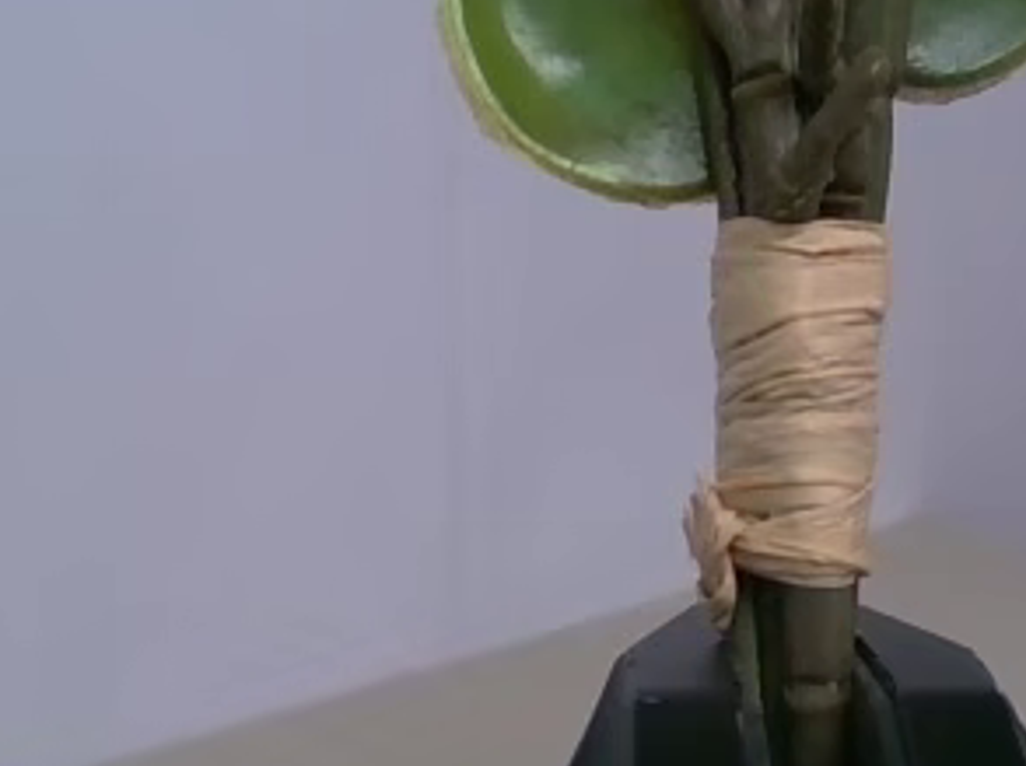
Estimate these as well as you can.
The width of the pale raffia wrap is 0.010 m.
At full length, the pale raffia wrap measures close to 0.023 m.
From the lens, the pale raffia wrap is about 0.088 m away.
